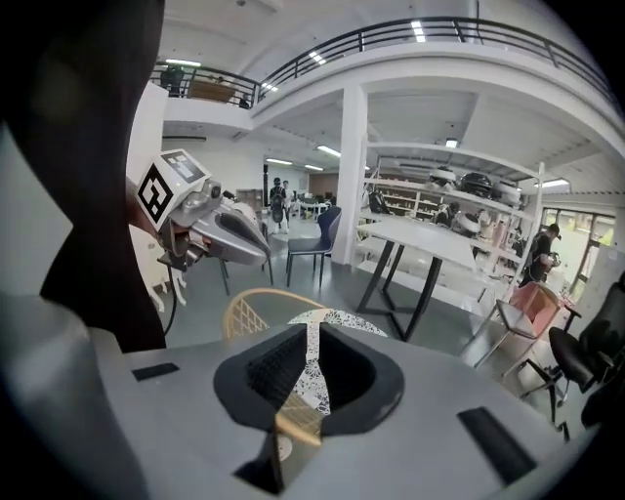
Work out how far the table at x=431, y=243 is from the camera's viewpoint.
0.7 metres.
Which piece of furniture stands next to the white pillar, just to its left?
A dark blue chair
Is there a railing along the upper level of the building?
Yes, a dark railing runs along the upper level.
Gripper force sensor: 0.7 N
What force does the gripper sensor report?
0.7 N
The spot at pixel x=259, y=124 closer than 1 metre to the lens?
No.
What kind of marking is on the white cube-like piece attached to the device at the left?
A black-and-white square marker
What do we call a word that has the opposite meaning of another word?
A word with the opposite meaning is called an antonym.
